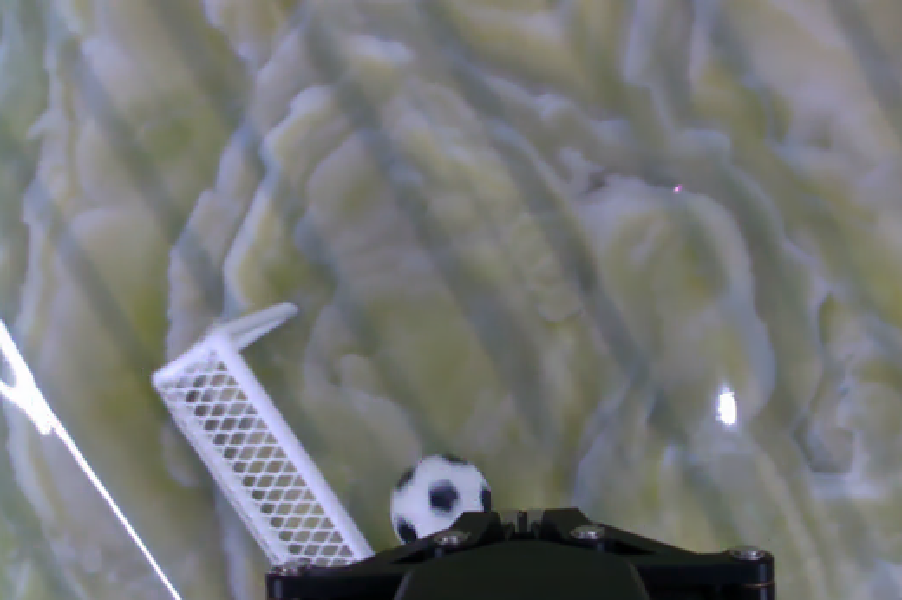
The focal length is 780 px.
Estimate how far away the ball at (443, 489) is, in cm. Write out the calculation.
True size ≈ 3.8 cm
Edges: (391, 512), (482, 473)
Size in the image = √((482 − 391)² + (512 − 473)²) = 99 px
Depth = focal length × true size ÷ size in the image = 780 × 3.8 ÷ 99 = 29.9 cm
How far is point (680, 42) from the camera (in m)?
0.264
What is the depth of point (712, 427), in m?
0.284
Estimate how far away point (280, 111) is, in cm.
27.8
